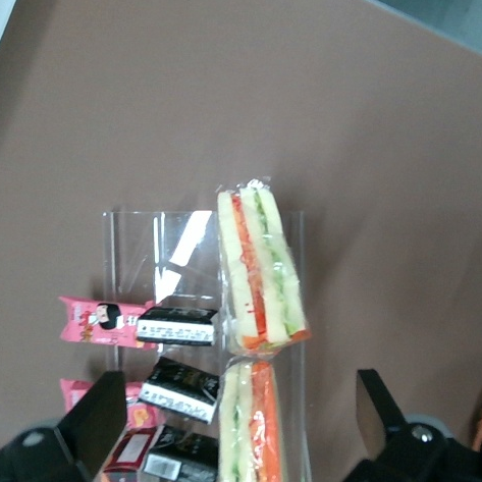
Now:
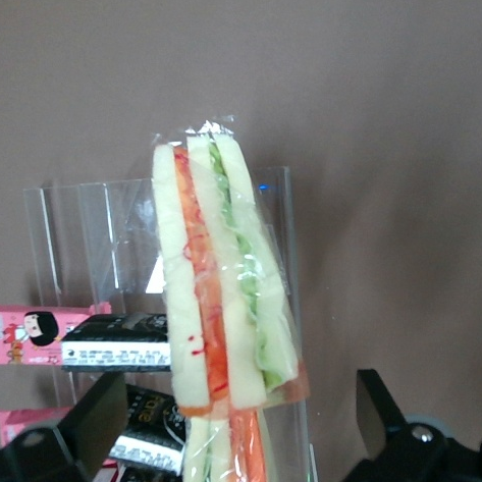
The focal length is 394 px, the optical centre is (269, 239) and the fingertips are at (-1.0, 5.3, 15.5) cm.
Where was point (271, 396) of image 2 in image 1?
[290, 338]
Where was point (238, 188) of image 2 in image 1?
[272, 222]
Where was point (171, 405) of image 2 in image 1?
[204, 377]
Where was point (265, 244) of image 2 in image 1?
[288, 257]
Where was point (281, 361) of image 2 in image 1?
[297, 320]
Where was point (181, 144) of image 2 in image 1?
[236, 192]
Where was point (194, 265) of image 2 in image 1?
[246, 266]
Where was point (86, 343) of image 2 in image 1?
[155, 322]
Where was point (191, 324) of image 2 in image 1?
[246, 297]
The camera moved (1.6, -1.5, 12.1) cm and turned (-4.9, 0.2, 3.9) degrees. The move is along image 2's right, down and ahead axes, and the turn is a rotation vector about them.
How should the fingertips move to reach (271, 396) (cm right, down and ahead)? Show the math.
Same point in image 1: (290, 338)
Lens distortion: small
With the camera's turn undone = (290, 338) rotated by (4.9, -0.2, -3.9) degrees = (294, 301)
Disparity in y = 301 - 396 = -95 px
Pixels from centre = 301 - 239 = 62 px
Depth = (focal length * move down - pixels from centre * move ahead) / disparity = (394 * (-1.5) - 62 * 12.1) / (-95) = (-591 - 750.2) / (-95) = -1341.2 / (-95) = 14.1 cm
Right of the camera = (x - centre x) * depth / focal length = (271 - 269) * 14.1 / 394 = 0.1 cm
Down from the camera = (y - centre y) * depth / focal length = (396 - 239) * 14.1 / 394 = 5.6 cm
From the fingertips = (right, down, depth) - fingertips = (0.1, 5.6, 14.1) - (-1.0, 5.3, 15.5) = (1.1, 0.3, -1.4) cm
Would closing now pinch that exact spot? yes
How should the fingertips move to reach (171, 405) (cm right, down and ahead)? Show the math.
Same point in image 1: (204, 377)
Lens distortion: small
With the camera's turn undone = (204, 377) rotated by (4.9, -0.2, -3.9) degrees = (212, 344)
Disparity in y = 344 - 405 = -61 px
Pixels from centre = 344 - 239 = 105 px
Depth = (focal length * move down - pixels from centre * move ahead) / disparity = (394 * (-1.5) - 105 * 12.1) / (-61) = (-591 - 1270.5) / (-61) = -1861.5 / (-61) = 30.5 cm
Right of the camera: about -7.6 cm
Down from the camera: about 13.0 cm
From the fingertips = (right, down, depth) - fingertips = (-7.6, 13.0, 30.5) - (-1.0, 5.3, 15.5) = (-6.6, 7.7, 15.0) cm
Would closing now pinch that exact spot? no
